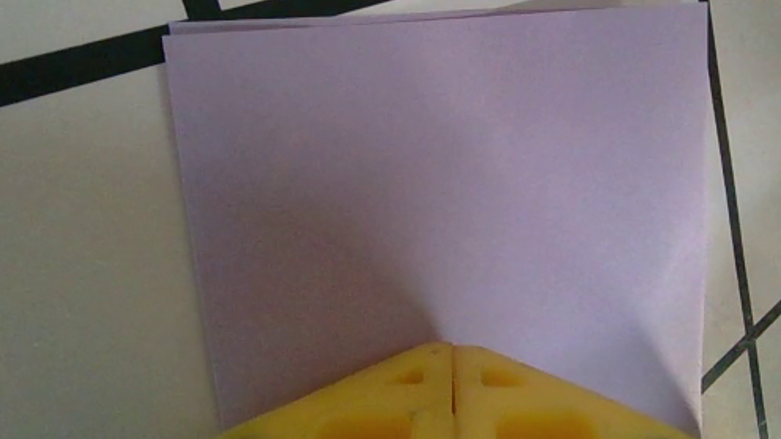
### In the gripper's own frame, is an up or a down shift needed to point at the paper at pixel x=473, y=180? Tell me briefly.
Shift up.

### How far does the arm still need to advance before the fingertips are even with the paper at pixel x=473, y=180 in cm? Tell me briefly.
Roughly 1.5 centimeters.

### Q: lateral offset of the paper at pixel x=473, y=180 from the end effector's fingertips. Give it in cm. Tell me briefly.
That's 0.4 centimeters right.

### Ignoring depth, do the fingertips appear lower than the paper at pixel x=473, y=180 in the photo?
Yes.

